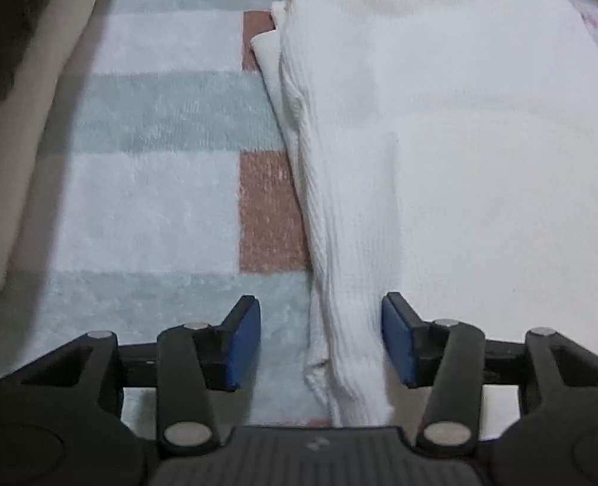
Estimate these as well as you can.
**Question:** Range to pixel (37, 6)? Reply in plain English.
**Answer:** In this image, the depth of pixel (37, 6) is roughly 6.9in.

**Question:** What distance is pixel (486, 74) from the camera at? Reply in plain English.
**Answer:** The range from the camera to pixel (486, 74) is 9.4in.

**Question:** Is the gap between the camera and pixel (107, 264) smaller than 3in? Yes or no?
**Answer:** No.

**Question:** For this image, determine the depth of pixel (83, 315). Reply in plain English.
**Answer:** The distance from the camera to pixel (83, 315) is 6.8in.

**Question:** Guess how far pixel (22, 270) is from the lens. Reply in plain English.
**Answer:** Relative to the camera, pixel (22, 270) sits at a depth of 7.0in.

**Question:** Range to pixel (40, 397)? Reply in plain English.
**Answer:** Pixel (40, 397) is at a depth of 2.5in.

